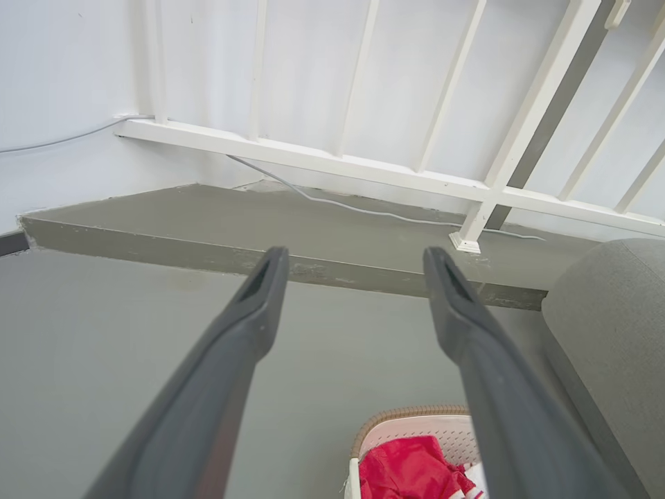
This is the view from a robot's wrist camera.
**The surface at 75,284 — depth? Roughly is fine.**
67 centimeters

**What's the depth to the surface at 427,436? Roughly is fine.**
48 centimeters

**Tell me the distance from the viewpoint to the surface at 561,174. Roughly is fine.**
101 centimeters

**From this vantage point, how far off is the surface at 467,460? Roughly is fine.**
52 centimeters

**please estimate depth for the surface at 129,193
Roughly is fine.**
80 centimeters

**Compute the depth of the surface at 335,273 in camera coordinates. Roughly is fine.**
78 centimeters

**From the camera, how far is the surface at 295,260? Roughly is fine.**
75 centimeters

